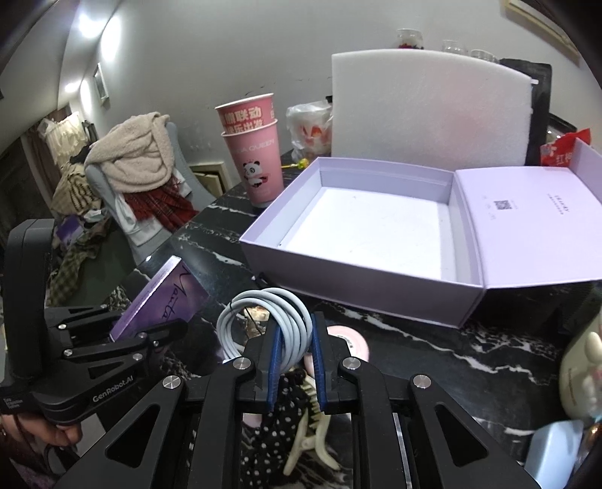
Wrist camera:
- the spot at pixel column 477, row 243/the spot at pixel column 491, row 270 closer to camera: The spot at pixel column 491, row 270.
- farther one between the spot at pixel column 481, row 155 and the spot at pixel column 274, row 100: The spot at pixel column 274, row 100.
- the spot at pixel column 412, row 158 vs the spot at pixel column 458, row 348 nearer camera: The spot at pixel column 458, row 348.
